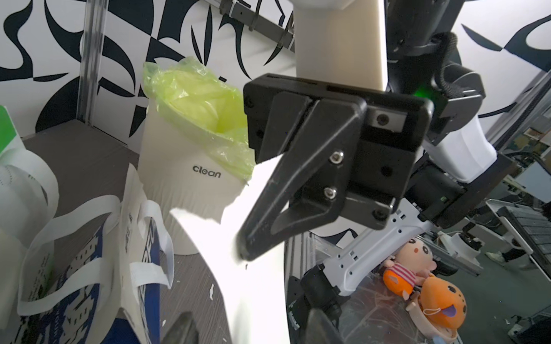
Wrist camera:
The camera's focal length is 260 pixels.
Ranking the spot at pixel (39, 71) and the spot at pixel (417, 260) by distance from the camera, which comes out farther?
[a] the spot at pixel (39, 71) [b] the spot at pixel (417, 260)
b
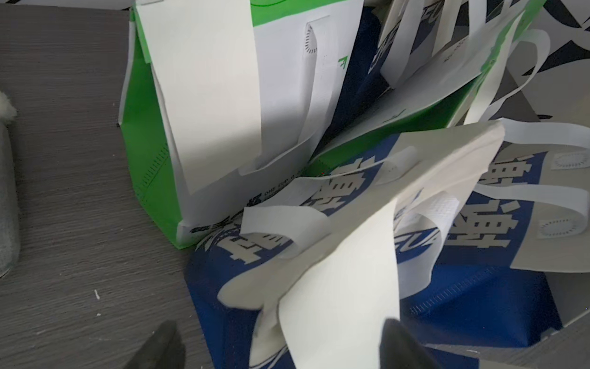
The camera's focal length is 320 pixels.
Ranking the spot at pixel (207, 18) and the blue bag at pixel (476, 293) by distance from the camera, which comes out farther?
[a] the spot at pixel (207, 18) [b] the blue bag at pixel (476, 293)
b
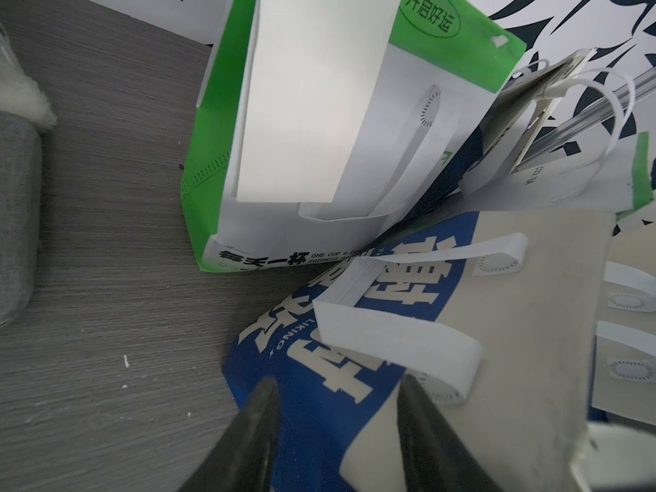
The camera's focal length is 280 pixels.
Ranking the spot at pixel (184, 441) and the green-and-white bag at pixel (422, 86) by distance from the camera, which comes out farther?
[a] the spot at pixel (184, 441) [b] the green-and-white bag at pixel (422, 86)
a
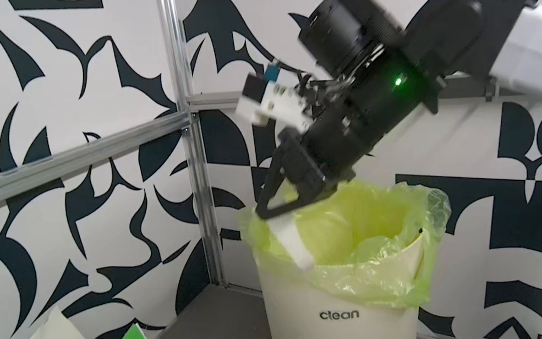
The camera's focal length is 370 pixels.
Ranking the green liner at pixel (384, 247) and the spot at pixel (312, 190) by distance from the camera, which comes out farther?
[a] the spot at pixel (312, 190) [b] the green liner at pixel (384, 247)
b
